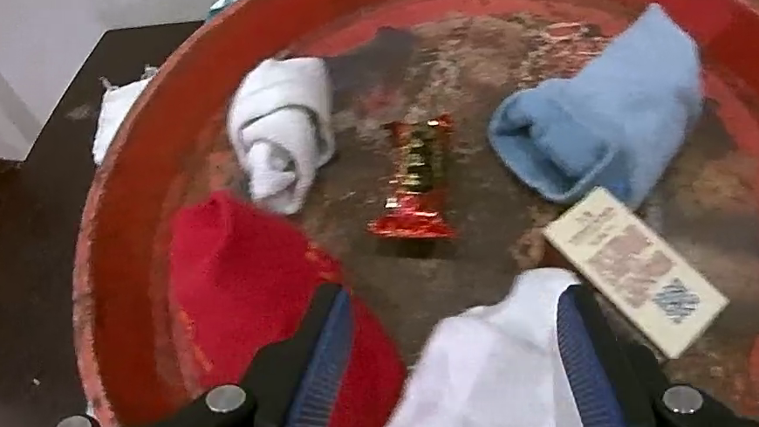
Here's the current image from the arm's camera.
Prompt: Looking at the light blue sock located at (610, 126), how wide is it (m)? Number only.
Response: 0.054

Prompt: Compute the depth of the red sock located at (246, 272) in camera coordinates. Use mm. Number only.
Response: 142

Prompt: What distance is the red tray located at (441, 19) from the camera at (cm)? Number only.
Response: 28.7

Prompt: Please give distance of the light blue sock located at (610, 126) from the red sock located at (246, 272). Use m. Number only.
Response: 0.135

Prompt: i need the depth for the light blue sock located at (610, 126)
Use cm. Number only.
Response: 19.3

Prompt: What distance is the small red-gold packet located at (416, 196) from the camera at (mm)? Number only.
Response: 196

